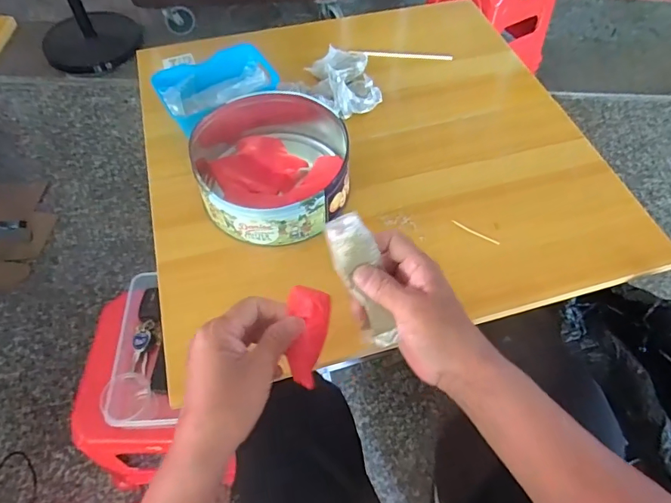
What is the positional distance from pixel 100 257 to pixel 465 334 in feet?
3.507

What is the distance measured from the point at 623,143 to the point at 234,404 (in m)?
1.496

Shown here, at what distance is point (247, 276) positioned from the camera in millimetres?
588

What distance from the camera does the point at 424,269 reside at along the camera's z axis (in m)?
0.352

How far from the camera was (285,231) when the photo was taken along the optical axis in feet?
1.731

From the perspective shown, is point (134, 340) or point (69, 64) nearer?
point (134, 340)

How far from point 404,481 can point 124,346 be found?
0.569 m

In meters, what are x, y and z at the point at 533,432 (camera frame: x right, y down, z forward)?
(0.133, 0.122, 0.310)

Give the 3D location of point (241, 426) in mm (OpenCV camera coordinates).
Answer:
(-63, 118, 311)

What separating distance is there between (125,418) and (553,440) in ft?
1.874

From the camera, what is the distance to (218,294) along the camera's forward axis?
569 mm

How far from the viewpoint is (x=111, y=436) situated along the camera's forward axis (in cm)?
68.5

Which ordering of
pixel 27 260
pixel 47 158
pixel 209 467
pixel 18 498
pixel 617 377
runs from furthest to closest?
1. pixel 47 158
2. pixel 27 260
3. pixel 18 498
4. pixel 617 377
5. pixel 209 467

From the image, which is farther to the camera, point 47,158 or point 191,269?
point 47,158

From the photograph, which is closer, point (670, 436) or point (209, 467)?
point (209, 467)

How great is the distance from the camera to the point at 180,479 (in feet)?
0.941

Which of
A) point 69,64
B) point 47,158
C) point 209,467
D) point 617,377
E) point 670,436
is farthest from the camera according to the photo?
point 69,64

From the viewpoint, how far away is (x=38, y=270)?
1125 mm

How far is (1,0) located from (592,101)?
83.22 inches

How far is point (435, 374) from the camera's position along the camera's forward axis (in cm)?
33.7

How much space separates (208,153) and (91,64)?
119.2cm

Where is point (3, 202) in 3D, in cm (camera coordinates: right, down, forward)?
(-89.7, -13.4, 124.8)

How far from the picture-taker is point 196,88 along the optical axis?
630 millimetres
